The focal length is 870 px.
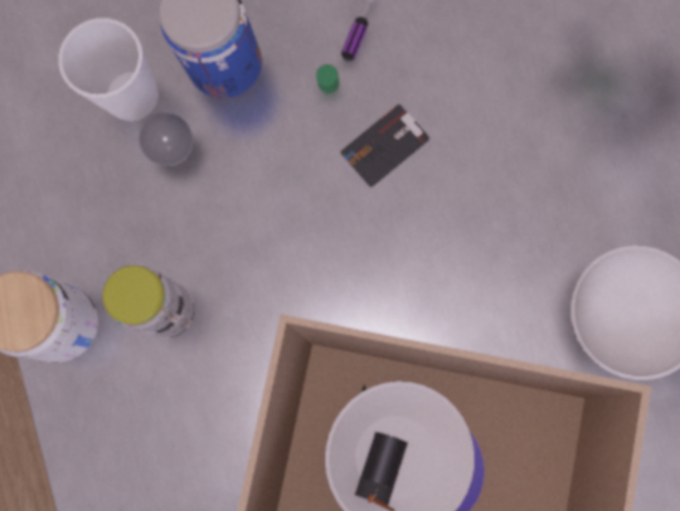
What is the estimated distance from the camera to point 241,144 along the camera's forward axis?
964 mm

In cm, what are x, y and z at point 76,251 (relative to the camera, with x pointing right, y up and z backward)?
(-28.2, 0.4, -95.4)

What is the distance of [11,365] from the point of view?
1.67m

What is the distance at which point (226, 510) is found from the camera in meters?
0.89

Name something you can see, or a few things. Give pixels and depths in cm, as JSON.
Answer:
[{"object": "cup", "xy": [108, 67], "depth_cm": 96.1}, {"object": "jar", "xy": [209, 35], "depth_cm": 84.5}, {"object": "battery", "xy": [381, 468], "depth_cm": 78.4}]

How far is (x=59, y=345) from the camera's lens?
0.86 m

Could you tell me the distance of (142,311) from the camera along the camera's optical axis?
80.8 cm

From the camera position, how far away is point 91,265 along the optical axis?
0.95 meters

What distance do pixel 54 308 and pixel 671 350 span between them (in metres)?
0.61

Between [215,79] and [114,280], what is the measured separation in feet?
0.79

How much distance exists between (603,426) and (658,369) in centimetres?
12.1

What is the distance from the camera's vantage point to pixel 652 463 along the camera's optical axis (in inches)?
34.35

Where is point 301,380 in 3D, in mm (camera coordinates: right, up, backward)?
(-39, -125, -876)

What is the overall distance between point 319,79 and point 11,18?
0.36 metres

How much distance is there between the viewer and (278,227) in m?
0.94
